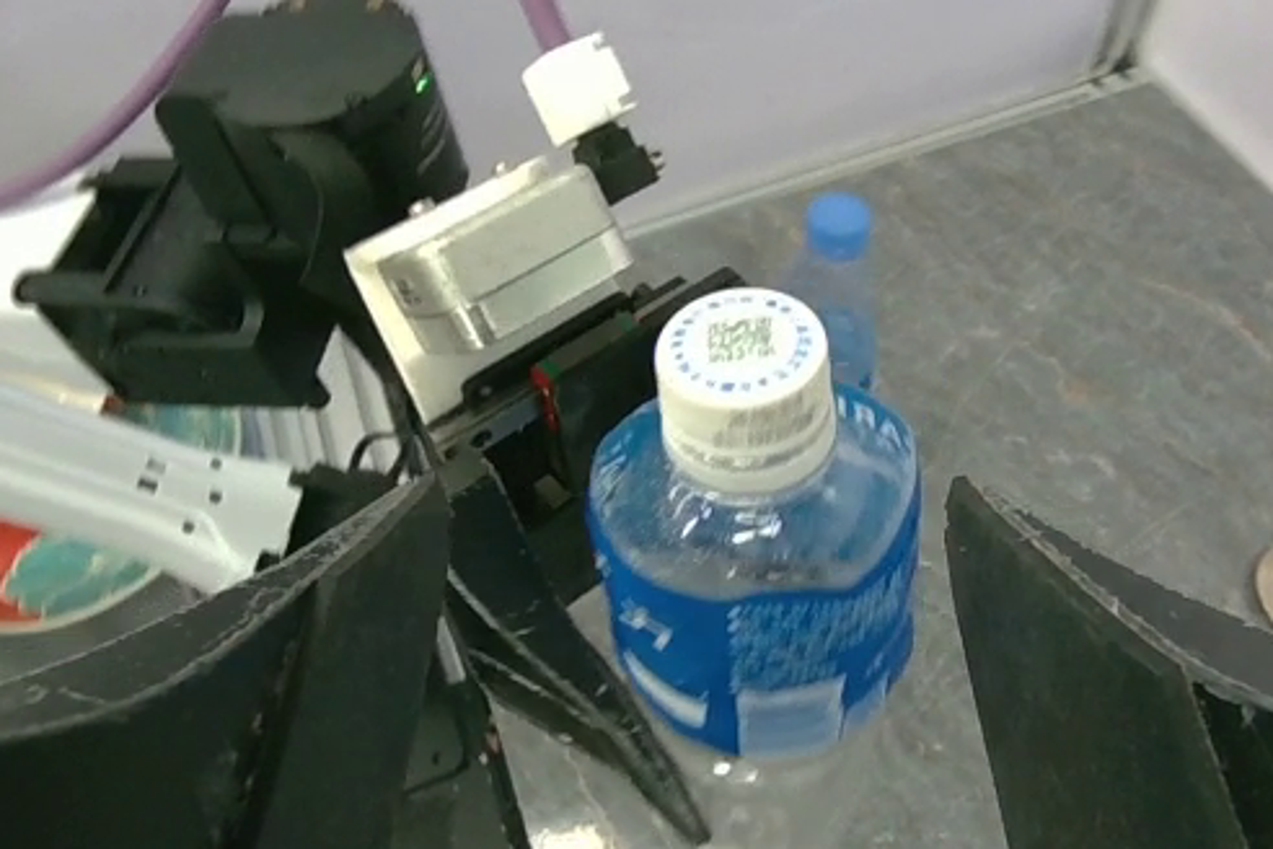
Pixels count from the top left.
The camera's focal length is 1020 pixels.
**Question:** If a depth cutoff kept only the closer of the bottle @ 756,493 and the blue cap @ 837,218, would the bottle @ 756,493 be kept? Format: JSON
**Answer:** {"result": "yes"}

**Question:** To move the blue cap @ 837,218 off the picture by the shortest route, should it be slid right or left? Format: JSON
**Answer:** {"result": "right"}

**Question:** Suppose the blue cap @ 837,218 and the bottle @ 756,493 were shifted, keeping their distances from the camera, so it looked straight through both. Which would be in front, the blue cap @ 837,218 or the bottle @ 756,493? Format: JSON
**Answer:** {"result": "the bottle"}

